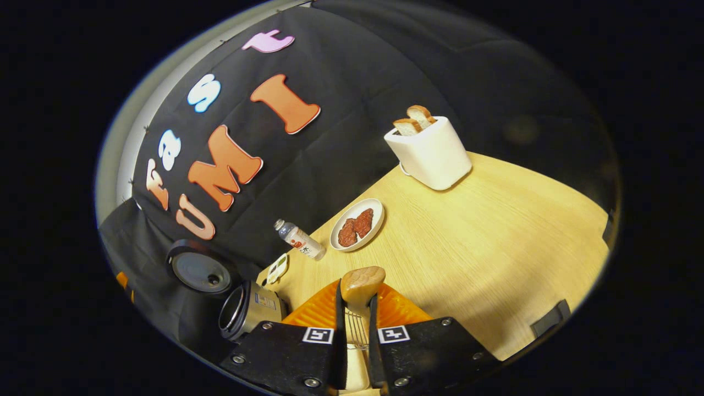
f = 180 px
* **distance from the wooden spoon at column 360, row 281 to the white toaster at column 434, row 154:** 31.5 centimetres
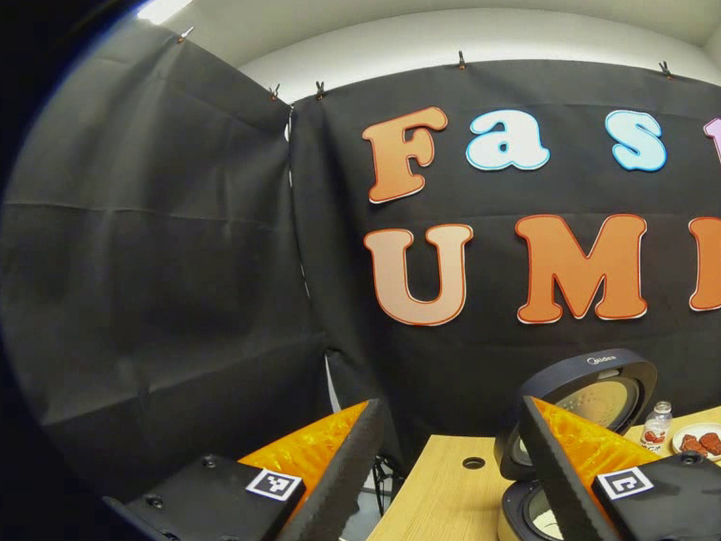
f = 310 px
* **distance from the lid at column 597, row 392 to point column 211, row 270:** 78.1 centimetres
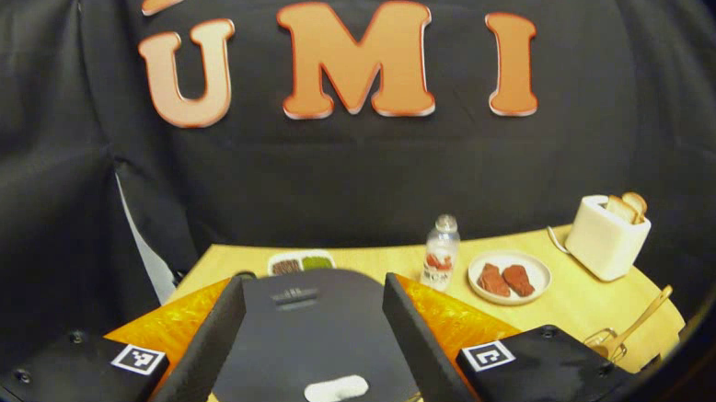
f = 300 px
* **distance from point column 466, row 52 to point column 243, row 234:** 84.2 centimetres
